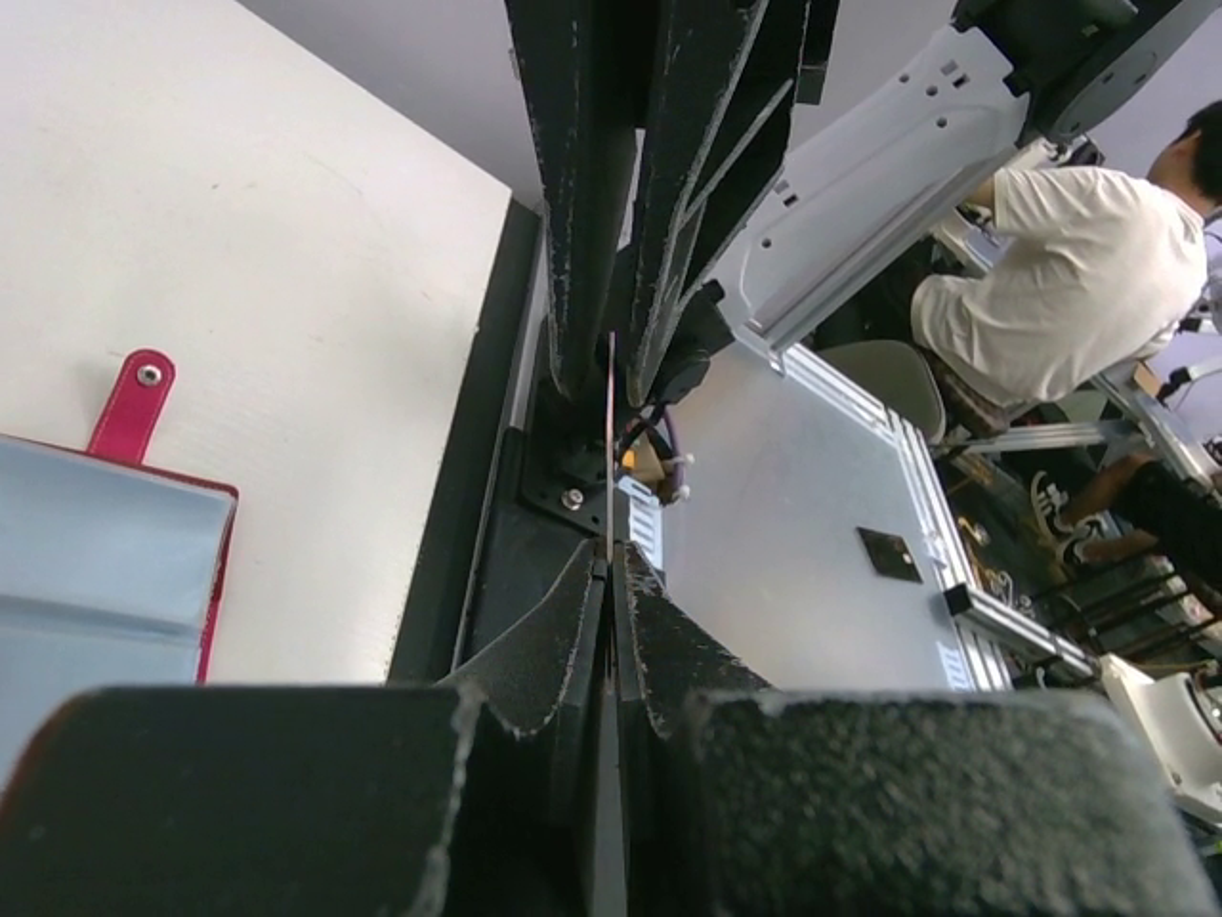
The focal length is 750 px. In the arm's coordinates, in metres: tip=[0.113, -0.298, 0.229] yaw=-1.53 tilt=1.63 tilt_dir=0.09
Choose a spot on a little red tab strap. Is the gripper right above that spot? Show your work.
Little red tab strap: at (125, 428)
Spot straight below the gripper: (244, 841)
Gap right in the image ≈ -0.105 m
Gap up in the image ≈ 0.148 m
Image right, in the arm's axes = (cos(yaw), sin(yaw)) = (cos(-1.53), sin(-1.53)) = (0.041, -0.999)
Image up, in the arm's axes = (-sin(yaw), cos(yaw)) = (0.999, 0.041)
Move = gap right · image right + gap up · image up = -0.105 · (0.041, -0.999) + 0.148 · (0.999, 0.041) = (0.144, 0.111) m
Target = tip + move = (0.113, -0.298) + (0.144, 0.111) = (0.257, -0.187) m
Length of the move = √(0.144² + 0.111²) = 0.182 m
Lined up (within 0.02 m)? 0.182 ≥ 0.02, so no
